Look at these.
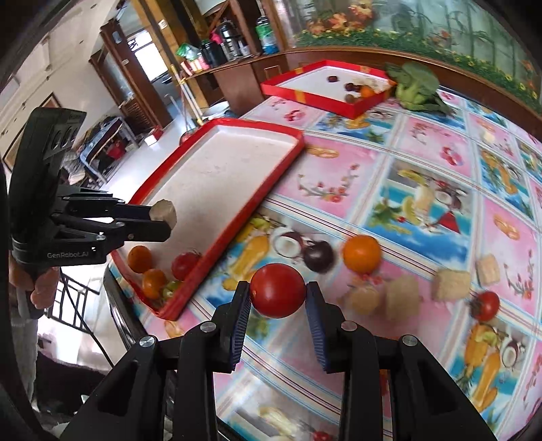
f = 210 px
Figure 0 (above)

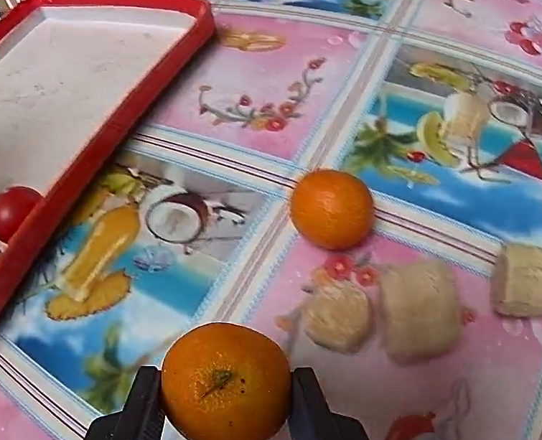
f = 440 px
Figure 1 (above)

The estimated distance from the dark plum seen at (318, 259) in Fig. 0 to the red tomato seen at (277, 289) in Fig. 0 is 0.08 meters.
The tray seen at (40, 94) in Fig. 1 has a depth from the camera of 0.28 meters.
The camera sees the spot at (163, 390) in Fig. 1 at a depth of 0.10 meters.
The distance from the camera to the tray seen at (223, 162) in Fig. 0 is 0.31 meters.
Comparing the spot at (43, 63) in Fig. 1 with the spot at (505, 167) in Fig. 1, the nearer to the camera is the spot at (505, 167) in Fig. 1.
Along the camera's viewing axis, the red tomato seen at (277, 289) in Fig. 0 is 0.10 meters out.
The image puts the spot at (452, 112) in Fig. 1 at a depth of 0.23 meters.
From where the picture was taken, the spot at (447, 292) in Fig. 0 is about 0.12 meters away.
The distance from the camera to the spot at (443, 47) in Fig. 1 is 0.27 meters.
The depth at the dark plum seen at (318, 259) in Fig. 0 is 0.17 meters.
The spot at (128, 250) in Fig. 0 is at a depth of 0.26 meters.
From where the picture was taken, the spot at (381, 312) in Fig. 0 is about 0.15 meters away.
